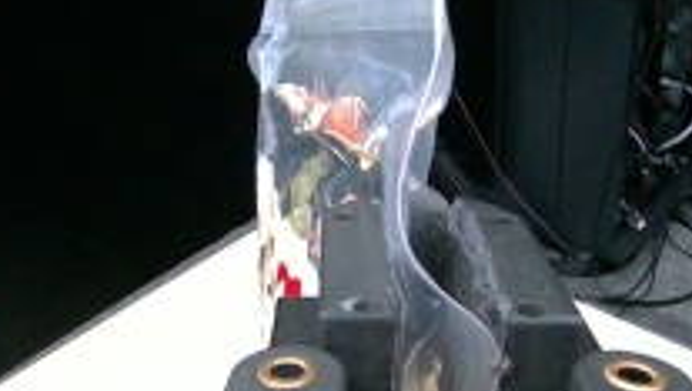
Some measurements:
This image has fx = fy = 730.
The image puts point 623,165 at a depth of 1399 mm.
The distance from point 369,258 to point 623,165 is 1416 mm.
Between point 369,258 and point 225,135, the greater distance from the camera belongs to point 225,135.
